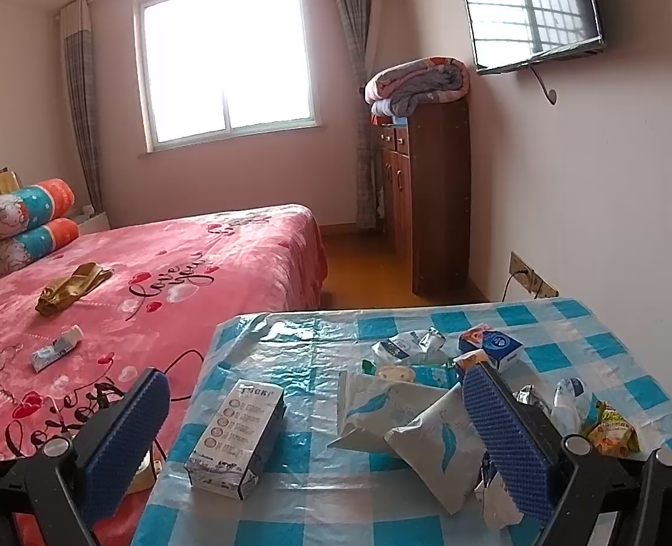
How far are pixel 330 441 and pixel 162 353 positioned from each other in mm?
472

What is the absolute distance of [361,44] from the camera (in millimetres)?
2216

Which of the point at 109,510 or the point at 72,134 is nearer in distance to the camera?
the point at 109,510

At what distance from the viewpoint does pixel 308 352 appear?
48.6cm

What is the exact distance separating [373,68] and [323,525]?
8.698 ft

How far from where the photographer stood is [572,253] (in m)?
0.88

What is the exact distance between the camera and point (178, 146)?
101.19 inches

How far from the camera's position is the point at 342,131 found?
256.9 centimetres

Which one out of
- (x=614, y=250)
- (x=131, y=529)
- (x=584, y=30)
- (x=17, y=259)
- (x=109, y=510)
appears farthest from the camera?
(x=17, y=259)

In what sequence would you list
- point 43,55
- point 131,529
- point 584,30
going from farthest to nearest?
point 43,55 > point 584,30 > point 131,529

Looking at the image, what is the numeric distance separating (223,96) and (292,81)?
1.802 feet

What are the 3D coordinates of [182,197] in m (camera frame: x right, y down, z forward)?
(-1.228, -0.608, 2.703)

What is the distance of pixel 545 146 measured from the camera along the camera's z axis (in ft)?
3.09

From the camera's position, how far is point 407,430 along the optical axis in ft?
0.99

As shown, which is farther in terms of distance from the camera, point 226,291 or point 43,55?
point 43,55

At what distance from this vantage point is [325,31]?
7.440 feet

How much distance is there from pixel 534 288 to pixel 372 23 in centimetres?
212.6

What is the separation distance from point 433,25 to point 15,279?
258.5cm

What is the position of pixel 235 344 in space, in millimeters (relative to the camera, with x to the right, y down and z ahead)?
(-140, 101, 491)

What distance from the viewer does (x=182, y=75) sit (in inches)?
95.78

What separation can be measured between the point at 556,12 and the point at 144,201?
117.61 inches

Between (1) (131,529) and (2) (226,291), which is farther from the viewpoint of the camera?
(2) (226,291)

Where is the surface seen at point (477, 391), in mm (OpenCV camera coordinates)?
(45, 37, 106)
